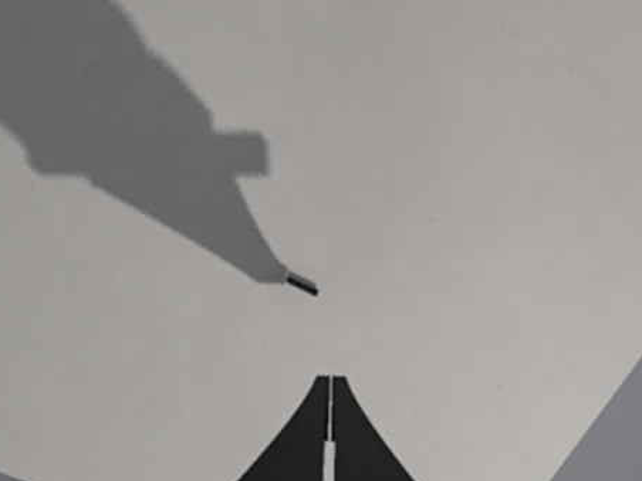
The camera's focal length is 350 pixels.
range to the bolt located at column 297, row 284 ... 16.2 centimetres
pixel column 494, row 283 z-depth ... 16.2 centimetres
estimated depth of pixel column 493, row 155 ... 15.0 centimetres
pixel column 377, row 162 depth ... 15.3 centimetres
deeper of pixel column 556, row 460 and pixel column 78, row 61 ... pixel column 556, row 460
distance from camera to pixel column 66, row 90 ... 15.2 centimetres
